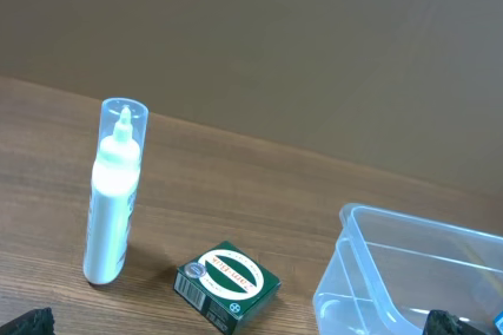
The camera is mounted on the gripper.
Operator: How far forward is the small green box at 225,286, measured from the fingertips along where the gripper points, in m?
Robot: 0.165
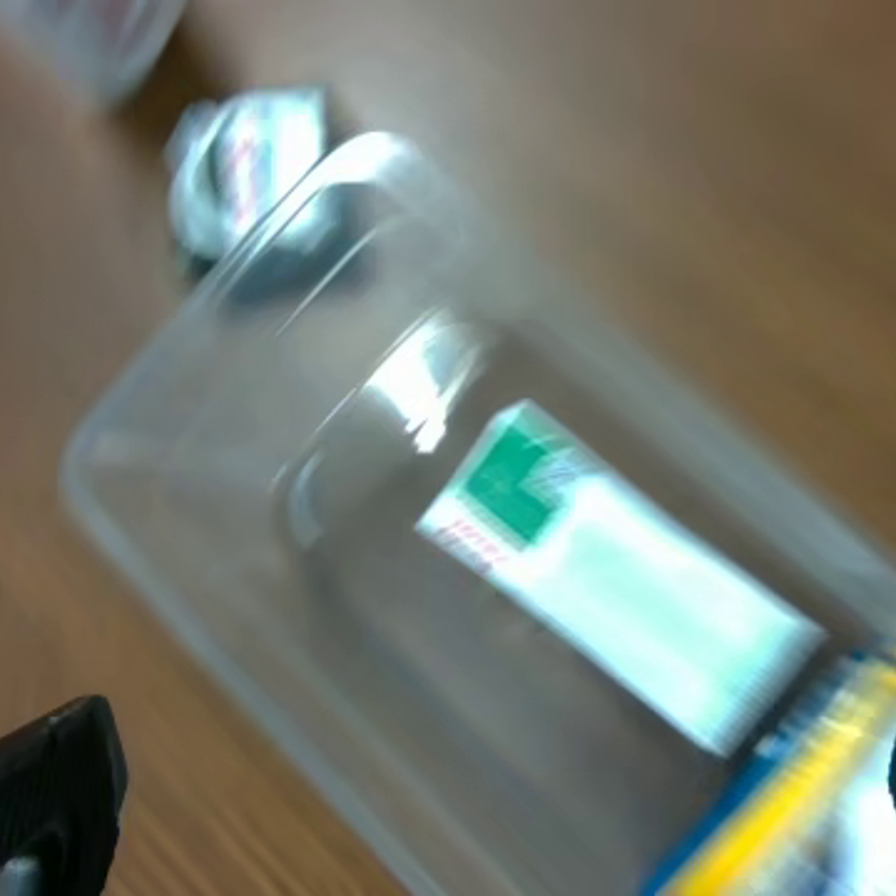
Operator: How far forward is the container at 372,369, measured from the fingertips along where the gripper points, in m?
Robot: 0.225
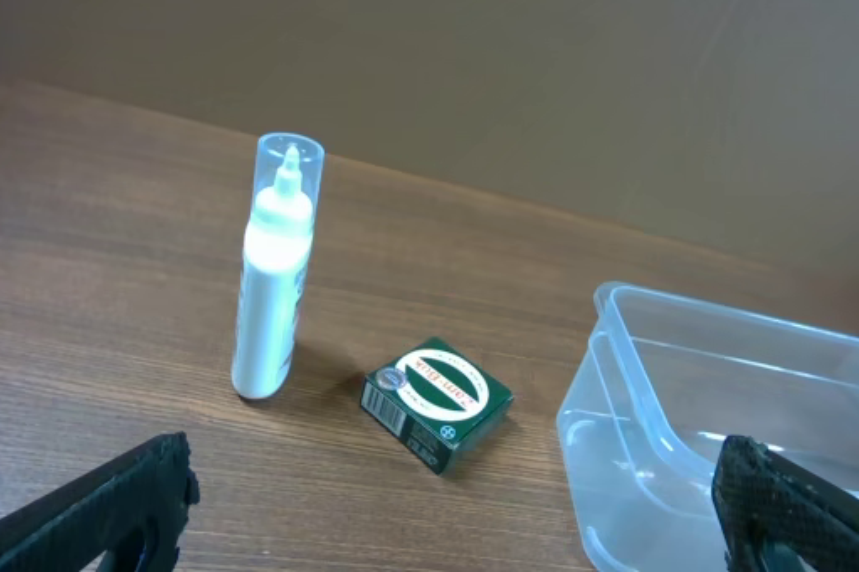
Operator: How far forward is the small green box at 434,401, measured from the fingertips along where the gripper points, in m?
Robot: 0.165
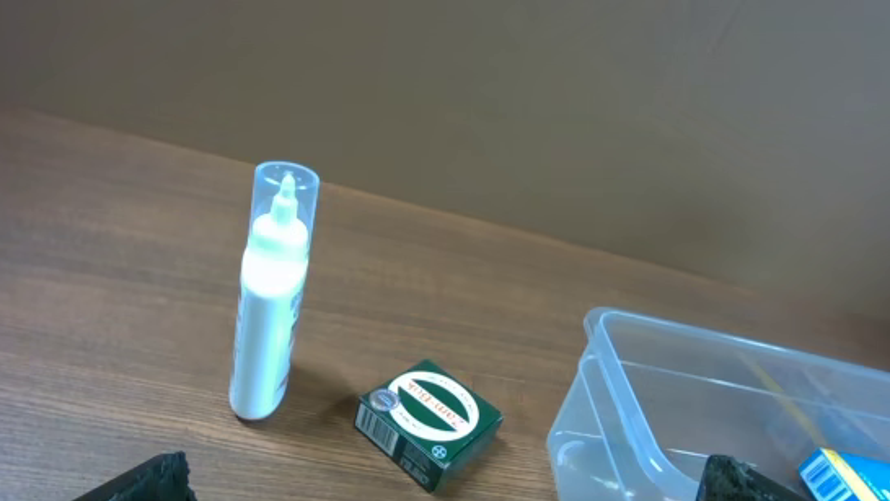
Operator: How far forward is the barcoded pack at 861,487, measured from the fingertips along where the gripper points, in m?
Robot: 0.181
